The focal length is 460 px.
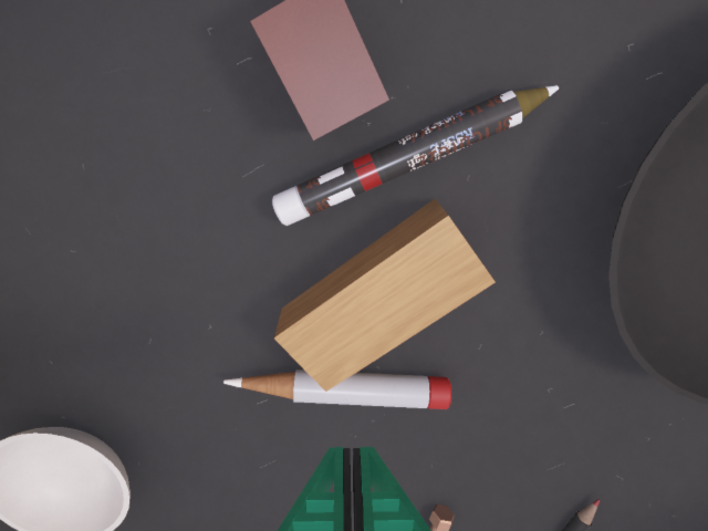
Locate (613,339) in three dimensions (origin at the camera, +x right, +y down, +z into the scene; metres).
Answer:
(0.137, 0.039, 0.241)

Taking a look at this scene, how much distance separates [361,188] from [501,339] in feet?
0.368

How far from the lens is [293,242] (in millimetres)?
217

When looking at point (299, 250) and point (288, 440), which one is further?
point (288, 440)

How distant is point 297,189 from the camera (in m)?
0.198

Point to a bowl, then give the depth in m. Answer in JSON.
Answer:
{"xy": [61, 481], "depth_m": 0.265}

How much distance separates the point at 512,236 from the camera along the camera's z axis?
21.8 centimetres

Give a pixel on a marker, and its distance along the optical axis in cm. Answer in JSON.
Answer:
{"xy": [355, 389], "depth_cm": 23.1}

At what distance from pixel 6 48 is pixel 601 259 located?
0.277 m

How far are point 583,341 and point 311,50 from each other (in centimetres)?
19.6

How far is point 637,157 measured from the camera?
0.205 meters

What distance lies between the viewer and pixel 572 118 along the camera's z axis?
0.651 ft

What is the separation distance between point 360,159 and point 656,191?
0.133 meters

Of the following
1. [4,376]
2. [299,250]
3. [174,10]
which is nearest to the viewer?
[174,10]

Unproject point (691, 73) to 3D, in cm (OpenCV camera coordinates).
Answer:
(14.2, -8.1, 19.2)

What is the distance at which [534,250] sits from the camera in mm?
221

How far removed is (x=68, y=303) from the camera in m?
0.227

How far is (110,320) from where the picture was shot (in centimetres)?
23.1

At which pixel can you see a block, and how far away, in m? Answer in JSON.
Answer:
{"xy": [382, 297], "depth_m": 0.197}

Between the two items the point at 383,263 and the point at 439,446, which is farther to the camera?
the point at 439,446
